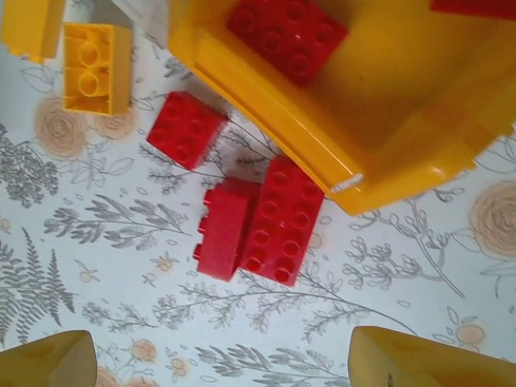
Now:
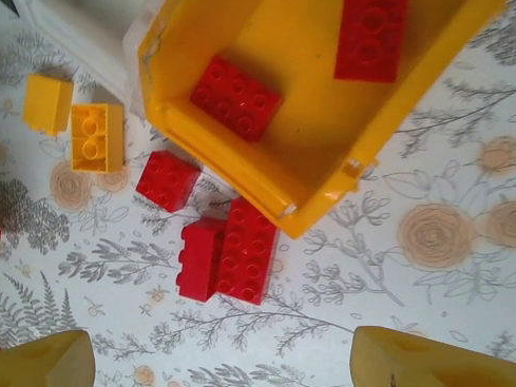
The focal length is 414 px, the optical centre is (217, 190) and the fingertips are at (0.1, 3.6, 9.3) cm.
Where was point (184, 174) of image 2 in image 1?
[210, 123]
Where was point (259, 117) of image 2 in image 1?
[319, 56]
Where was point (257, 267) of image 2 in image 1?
[297, 243]
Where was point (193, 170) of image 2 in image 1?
[220, 118]
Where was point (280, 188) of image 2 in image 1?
[346, 154]
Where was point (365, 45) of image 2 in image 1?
out of view
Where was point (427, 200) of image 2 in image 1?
out of view
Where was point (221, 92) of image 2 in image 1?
[270, 18]
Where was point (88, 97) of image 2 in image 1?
[85, 14]
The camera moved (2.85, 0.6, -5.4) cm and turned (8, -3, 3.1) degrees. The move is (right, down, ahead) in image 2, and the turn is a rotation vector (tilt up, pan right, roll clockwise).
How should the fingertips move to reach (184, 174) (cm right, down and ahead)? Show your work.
Same point in image 1: (210, 123)
Lens distortion: small
Corrected for the turn = (210, 123) rotated by (-8, 3, -3.1) degrees = (230, 181)
Parallax in x = 230 - 184 = 46 px
Pixels from centre = 230 - 217 = 13 px
Depth = (focal length * move right - pixels from centre * move ahead) / parallax = (414 * 2.85 - 13 * (-5.4)) / 46 = (1179.9 - (-70.2)) / 46 = 1250.1 / 46 = 27.2 cm
Right of the camera = (x - centre x) * depth / focal length = (184 - 217) * 27.2 / 414 = -2.2 cm
Down from the camera = (y - centre y) * depth / focal length = (174 - 190) * 27.2 / 414 = -1.1 cm
From the fingertips = (right, down, depth) - fingertips = (-2.2, -1.1, 27.2) - (0.1, 3.6, 9.3) = (-2.3, -4.7, 17.9) cm
Between the fingers? no
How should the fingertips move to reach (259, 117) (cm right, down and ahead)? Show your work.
Same point in image 1: (319, 56)
Lens distortion: small
Corrected for the turn = (319, 56) rotated by (-8, 3, -3.1) degrees = (333, 110)
Parallax in x = 333 - 259 = 74 px
Pixels from centre = 333 - 217 = 116 px
Depth = (focal length * move right - pixels from centre * move ahead) / parallax = (414 * 2.85 - 116 * (-5.4)) / 74 = (1179.9 - (-626.4)) / 74 = 1806.3 / 74 = 24.4 cm
Right of the camera = (x - centre x) * depth / focal length = (259 - 217) * 24.4 / 414 = 2.5 cm
Down from the camera = (y - centre y) * depth / focal length = (117 - 190) * 24.4 / 414 = -4.3 cm
From the fingertips = (right, down, depth) - fingertips = (2.5, -4.3, 24.4) - (0.1, 3.6, 9.3) = (2.4, -7.9, 15.1) cm
Between the fingers? no
